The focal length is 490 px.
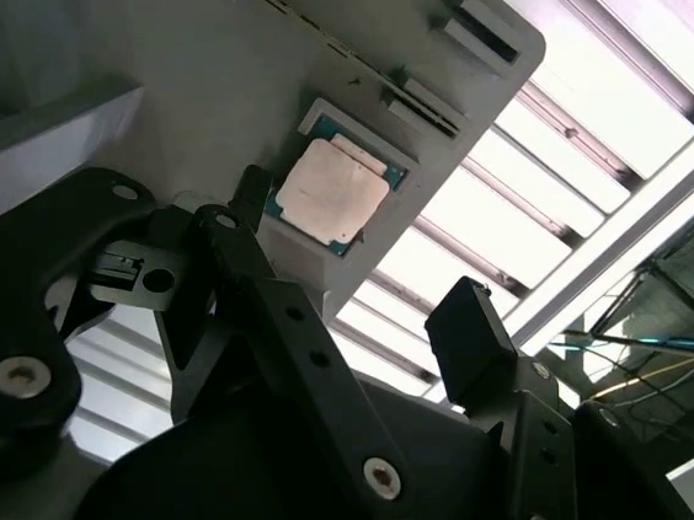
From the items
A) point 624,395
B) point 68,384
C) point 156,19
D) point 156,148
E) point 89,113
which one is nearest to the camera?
point 68,384

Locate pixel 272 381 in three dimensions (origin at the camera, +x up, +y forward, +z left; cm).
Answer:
(-2.0, 7.9, 1.2)

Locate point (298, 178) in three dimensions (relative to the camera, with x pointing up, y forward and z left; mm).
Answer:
(37, 224, 22)

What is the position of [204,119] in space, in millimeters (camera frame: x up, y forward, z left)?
(65, 224, 66)

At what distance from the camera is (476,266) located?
0.273m

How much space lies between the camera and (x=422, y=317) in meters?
0.289

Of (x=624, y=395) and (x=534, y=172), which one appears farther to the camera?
(x=624, y=395)

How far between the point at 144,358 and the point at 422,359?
0.173 meters

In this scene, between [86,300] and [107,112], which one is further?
[107,112]

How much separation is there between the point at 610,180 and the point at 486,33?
0.109m

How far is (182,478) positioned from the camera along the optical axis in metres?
0.061

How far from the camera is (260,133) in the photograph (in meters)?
0.228

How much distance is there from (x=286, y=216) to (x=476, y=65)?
0.109m

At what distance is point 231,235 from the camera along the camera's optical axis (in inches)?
4.32

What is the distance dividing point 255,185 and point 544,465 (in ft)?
0.332

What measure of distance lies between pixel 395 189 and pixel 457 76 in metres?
0.056

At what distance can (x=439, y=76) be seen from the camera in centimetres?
21.7

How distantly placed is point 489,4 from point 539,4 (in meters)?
0.026

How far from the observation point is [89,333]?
288 millimetres

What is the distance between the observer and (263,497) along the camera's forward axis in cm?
6.4

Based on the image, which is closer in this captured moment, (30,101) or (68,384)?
(68,384)

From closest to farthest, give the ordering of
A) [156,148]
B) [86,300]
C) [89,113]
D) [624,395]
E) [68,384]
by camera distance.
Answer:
[68,384], [86,300], [89,113], [156,148], [624,395]

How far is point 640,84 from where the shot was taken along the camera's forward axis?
22.9cm
